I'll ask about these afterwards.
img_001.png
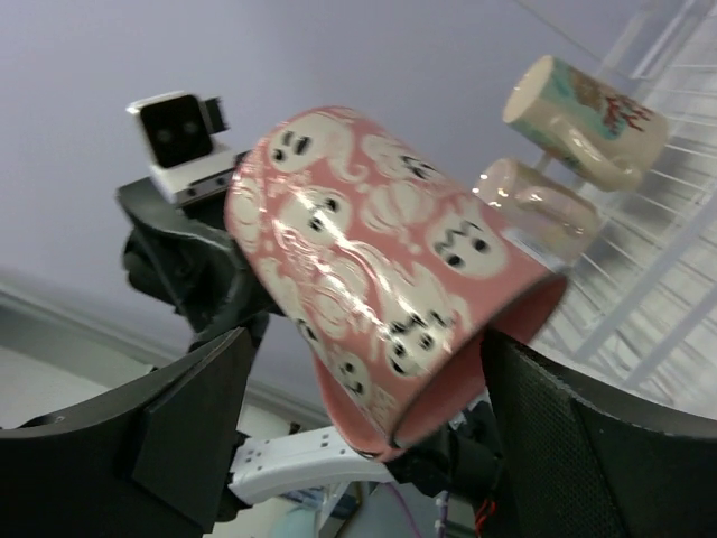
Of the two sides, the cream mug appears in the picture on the right.
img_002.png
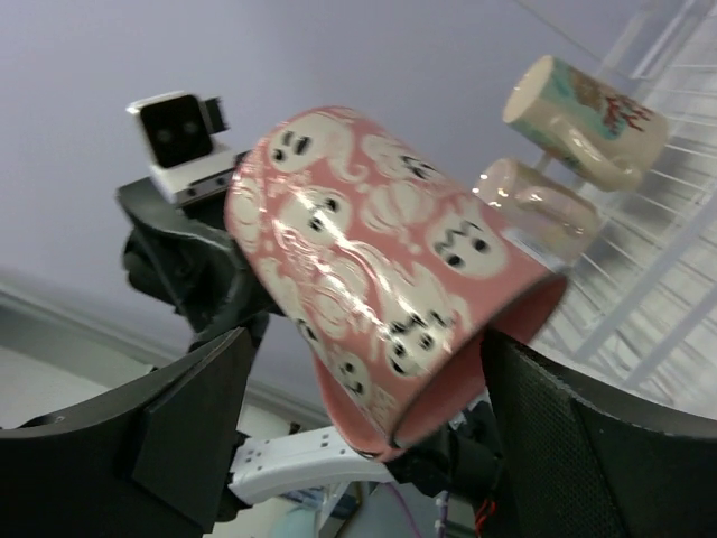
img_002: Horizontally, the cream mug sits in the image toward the right.
